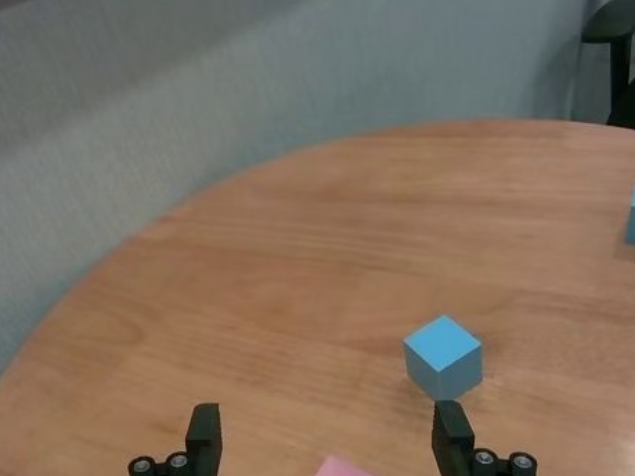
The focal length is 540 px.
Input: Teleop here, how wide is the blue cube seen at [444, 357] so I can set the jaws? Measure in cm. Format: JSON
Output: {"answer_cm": 4.1}
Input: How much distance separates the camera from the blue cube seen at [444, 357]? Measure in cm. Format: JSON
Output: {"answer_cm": 28.4}
